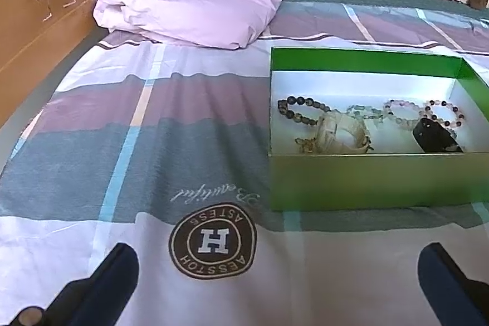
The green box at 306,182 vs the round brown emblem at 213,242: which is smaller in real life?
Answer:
the round brown emblem
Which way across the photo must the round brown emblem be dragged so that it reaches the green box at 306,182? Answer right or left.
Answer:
right
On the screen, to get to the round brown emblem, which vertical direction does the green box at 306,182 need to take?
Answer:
down
